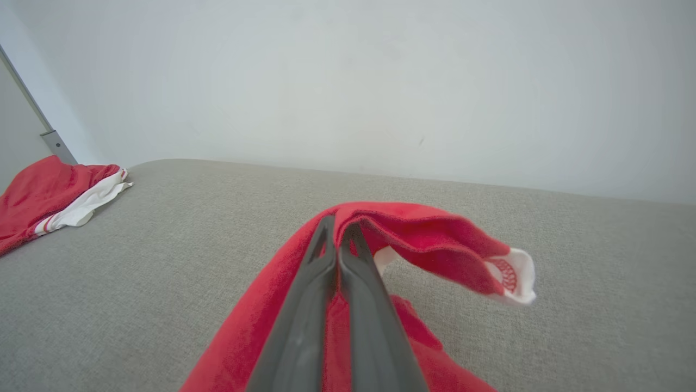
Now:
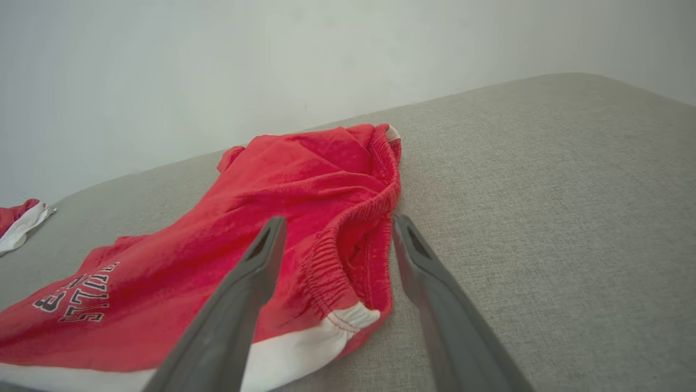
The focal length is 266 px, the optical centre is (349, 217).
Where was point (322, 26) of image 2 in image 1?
[485, 55]
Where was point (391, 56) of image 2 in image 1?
[559, 114]
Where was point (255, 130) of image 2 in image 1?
[356, 149]
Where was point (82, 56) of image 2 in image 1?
[203, 22]
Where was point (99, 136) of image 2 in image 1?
[197, 107]
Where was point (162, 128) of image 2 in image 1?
[260, 118]
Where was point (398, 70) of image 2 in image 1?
[561, 133]
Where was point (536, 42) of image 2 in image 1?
out of view
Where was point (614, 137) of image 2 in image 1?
out of view
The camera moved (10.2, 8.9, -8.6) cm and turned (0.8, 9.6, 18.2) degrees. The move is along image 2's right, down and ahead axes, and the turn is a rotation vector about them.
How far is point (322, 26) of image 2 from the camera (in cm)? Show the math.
Same point in image 1: (485, 55)
Lens distortion: small
With the camera's turn undone = (485, 55) rotated by (-0.8, -9.6, -18.2) degrees = (381, 43)
Shift in x = 381 - 322 = 59 px
Pixels from centre = 381 - 349 = 32 px
Depth = (focal length * move right - pixels from centre * move ahead) / shift = (266 * 10.2 - 32 * (-8.6)) / 59 = (2713.2 - (-275.2)) / 59 = 2988.4 / 59 = 50.7 cm
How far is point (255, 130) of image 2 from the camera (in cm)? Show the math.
Same point in image 1: (356, 149)
Lens distortion: small
With the camera's turn undone = (356, 149) rotated by (-0.8, -9.6, -18.2) degrees = (291, 160)
Shift in x = 291 - 255 = 36 px
Pixels from centre = 291 - 349 = -58 px
Depth = (focal length * move right - pixels from centre * move ahead) / shift = (266 * 10.2 - (-58) * (-8.6)) / 36 = (2713.2 - 498.8) / 36 = 2214.4 / 36 = 61.5 cm
